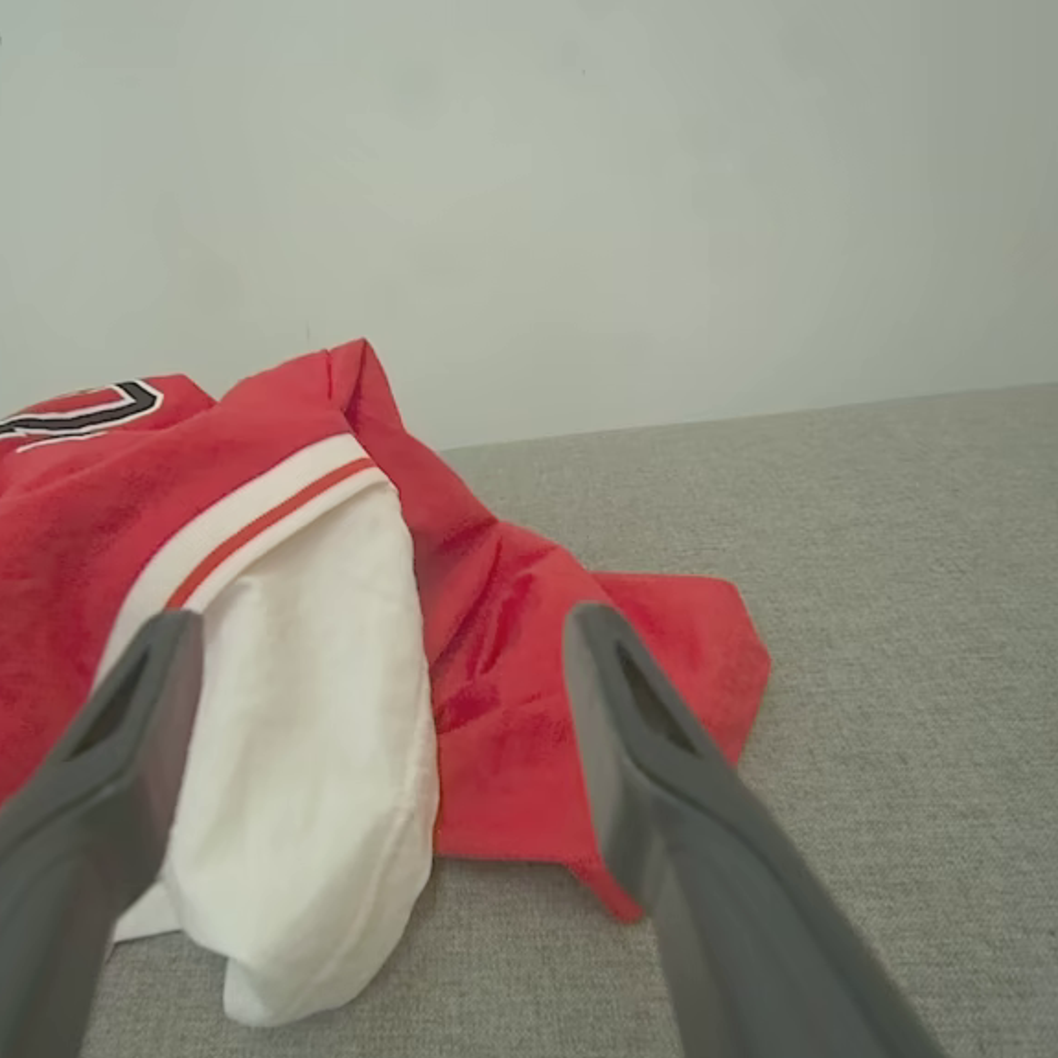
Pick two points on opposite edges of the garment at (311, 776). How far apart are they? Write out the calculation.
Actual size ≈ 14.8 cm
Edges: (226, 398), (360, 989)
Apparent size = √((360 - 226)² + (989 - 398)²) = 606 px
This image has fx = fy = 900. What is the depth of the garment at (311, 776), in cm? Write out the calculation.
Depth = focal length × actual size / apparent size = 900 × 14.8 / 606 = 22.0 cm
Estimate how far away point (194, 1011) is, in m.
0.21
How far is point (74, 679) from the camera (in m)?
0.22
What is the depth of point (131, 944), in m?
0.22
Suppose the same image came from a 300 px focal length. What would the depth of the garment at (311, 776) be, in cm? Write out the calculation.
Depth = focal length × actual size / apparent size = 300 × 14.8 / 606 = 7.3 cm
